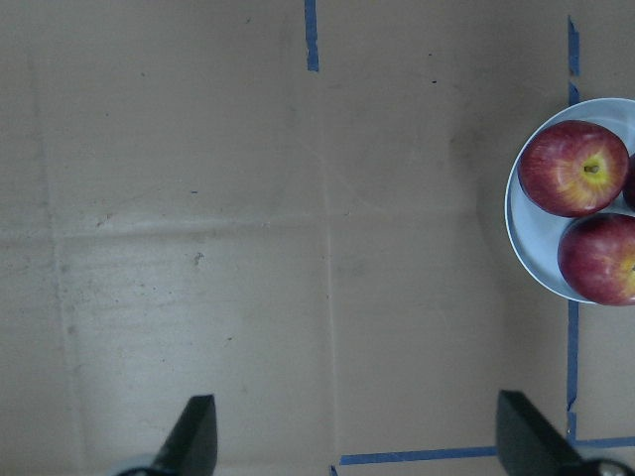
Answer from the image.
(1) If the apple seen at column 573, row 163 swapped spots with whatever lies at the centre of the frame, would the centre item head right or left? Return JSON.
Solution: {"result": "right"}
(2) Which side of the image centre has room free of the plate seen at column 534, row 230, left or right? Return JSON.
Solution: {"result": "left"}
(3) If the gripper closed right now aiming at the apple, on which side of the gripper, from the camera's view, would the apple be left behind, left or right? Return JSON.
Solution: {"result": "right"}
